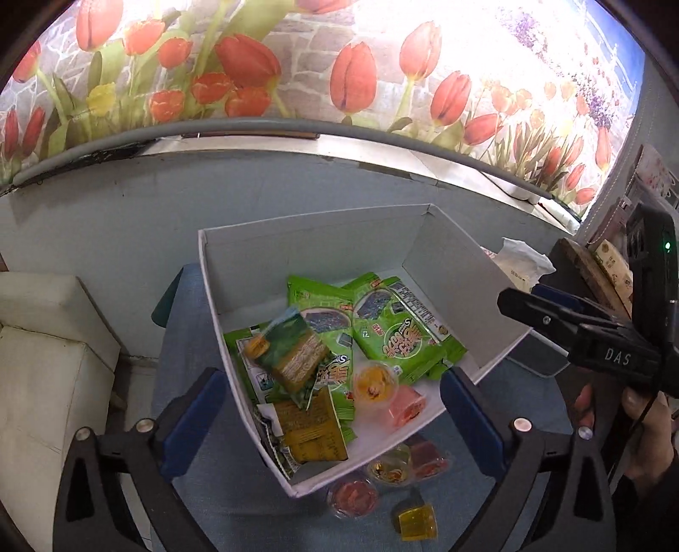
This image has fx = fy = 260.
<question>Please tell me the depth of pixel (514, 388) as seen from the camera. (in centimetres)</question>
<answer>29.3 centimetres</answer>
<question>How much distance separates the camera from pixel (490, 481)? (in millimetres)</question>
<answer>202 millimetres</answer>
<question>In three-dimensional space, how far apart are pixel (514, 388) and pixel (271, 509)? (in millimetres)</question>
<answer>341 millimetres</answer>
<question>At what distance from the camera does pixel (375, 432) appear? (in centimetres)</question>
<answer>22.6 centimetres</answer>
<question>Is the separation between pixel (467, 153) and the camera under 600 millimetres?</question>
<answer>yes</answer>
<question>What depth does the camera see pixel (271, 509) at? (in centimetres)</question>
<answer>16.3 centimetres</answer>
